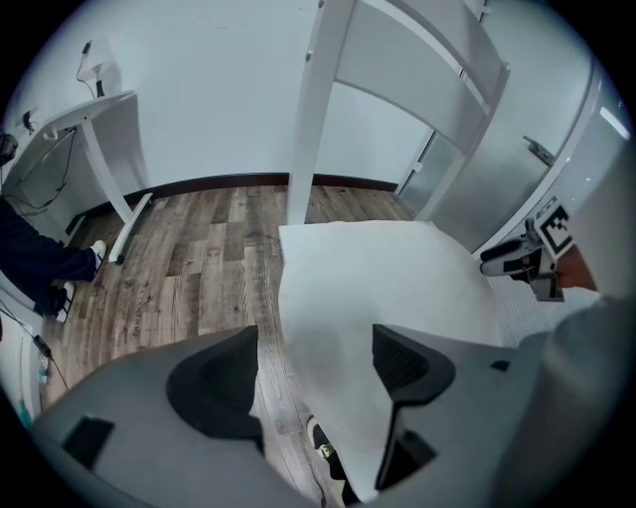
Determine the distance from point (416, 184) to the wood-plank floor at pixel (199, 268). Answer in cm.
186.0 cm.
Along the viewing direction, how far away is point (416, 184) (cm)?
126.6 cm.
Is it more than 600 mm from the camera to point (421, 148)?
Yes.
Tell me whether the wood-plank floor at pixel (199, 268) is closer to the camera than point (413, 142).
Yes.
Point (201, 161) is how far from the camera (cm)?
78.7 cm.
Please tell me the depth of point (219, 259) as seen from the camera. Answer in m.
0.658 m.
